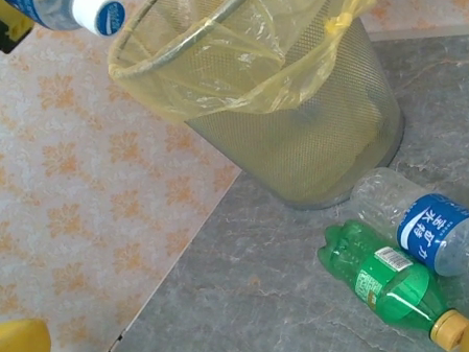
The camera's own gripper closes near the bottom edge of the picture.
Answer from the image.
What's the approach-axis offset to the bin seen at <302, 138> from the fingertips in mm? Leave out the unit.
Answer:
340
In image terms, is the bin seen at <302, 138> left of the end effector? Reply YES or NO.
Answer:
NO.
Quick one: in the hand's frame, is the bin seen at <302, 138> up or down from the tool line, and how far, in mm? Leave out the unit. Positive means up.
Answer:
-71
